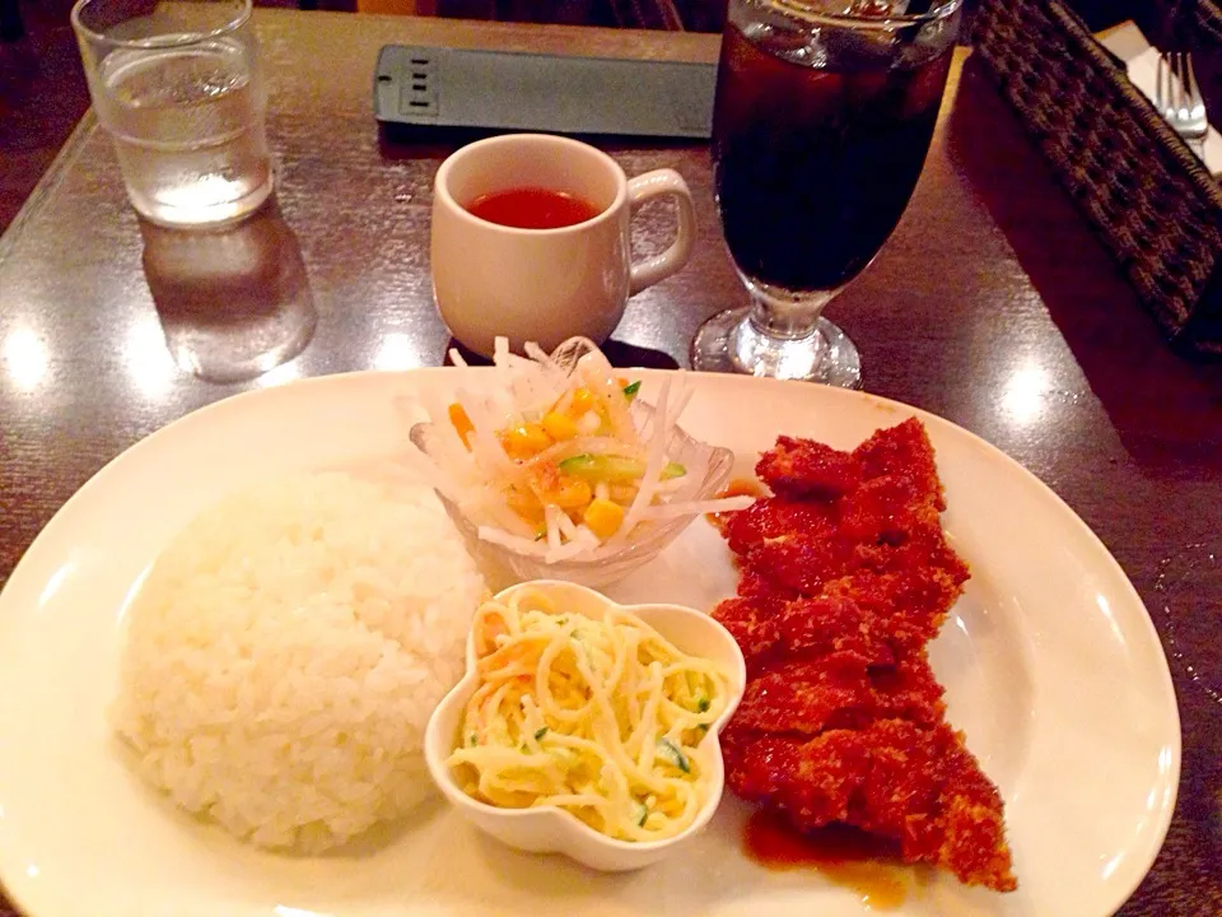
Please give distance of the breaded chicken cutlet at x=856, y=656 from the mound of white rice at x=297, y=657.
(a) 279 mm
(b) 167 mm
b
Please give distance of the fork at x=1181, y=98 from the flower-shaped white bowl at x=556, y=819.
(a) 249 mm
(b) 484 mm
b
Compute the depth of the fork in camera coordinates.
(a) 304 mm
(b) 645 mm
b
Which is the far one, the white ceramic mug or the breaded chicken cutlet?
(a) the breaded chicken cutlet
(b) the white ceramic mug
b
To grasp the breaded chicken cutlet, what opening width is needed?
(a) 18 mm
(b) 32 mm
(c) 59 mm
c
Ignore everything else; how wide is the mound of white rice?
(a) 116 mm
(b) 58 mm
a
